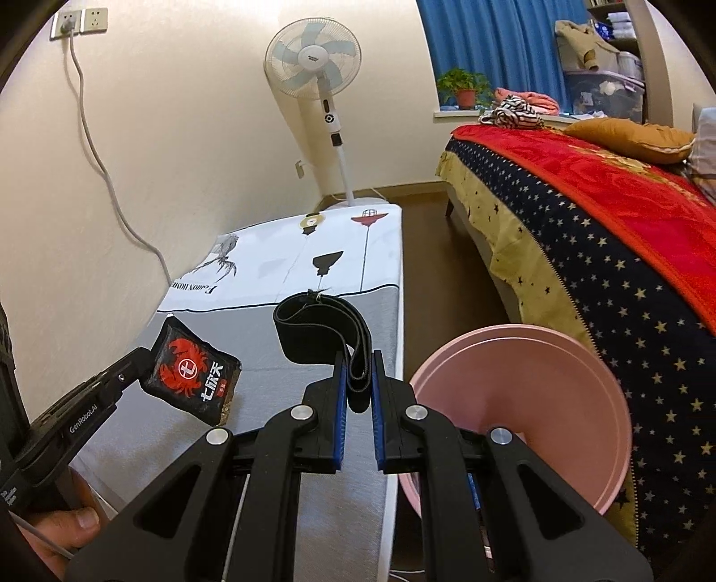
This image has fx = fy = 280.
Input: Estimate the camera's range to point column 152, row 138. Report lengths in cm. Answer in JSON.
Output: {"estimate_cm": 41.4}
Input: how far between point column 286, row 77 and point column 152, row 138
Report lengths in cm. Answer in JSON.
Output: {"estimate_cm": 85.5}
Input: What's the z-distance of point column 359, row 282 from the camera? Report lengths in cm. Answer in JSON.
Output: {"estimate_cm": 40.1}
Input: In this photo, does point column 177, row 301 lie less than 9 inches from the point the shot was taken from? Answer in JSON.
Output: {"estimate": false}
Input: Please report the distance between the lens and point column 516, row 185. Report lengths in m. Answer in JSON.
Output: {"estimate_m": 0.413}
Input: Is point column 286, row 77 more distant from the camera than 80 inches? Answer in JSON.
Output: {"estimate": false}
